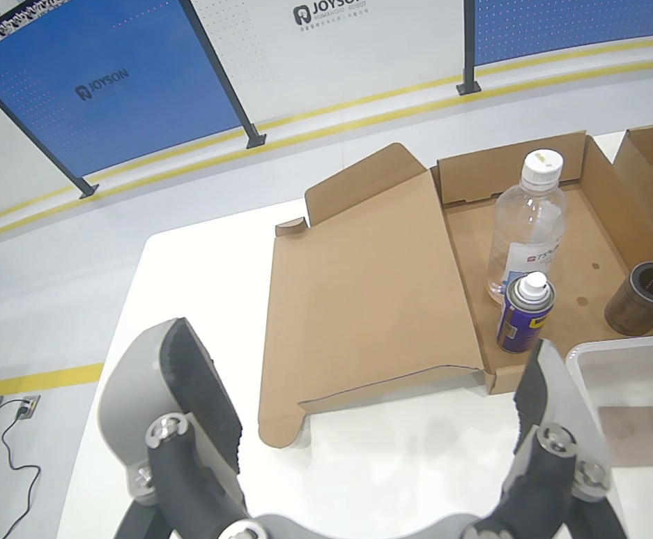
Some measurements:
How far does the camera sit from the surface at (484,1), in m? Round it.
~1.91 meters
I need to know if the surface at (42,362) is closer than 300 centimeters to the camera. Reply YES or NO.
YES
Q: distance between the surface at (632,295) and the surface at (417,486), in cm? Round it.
~29 centimeters
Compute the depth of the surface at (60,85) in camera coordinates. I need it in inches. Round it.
~93 inches
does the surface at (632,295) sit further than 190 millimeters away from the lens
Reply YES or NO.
YES
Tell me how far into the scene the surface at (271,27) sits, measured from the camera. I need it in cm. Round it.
~211 centimeters
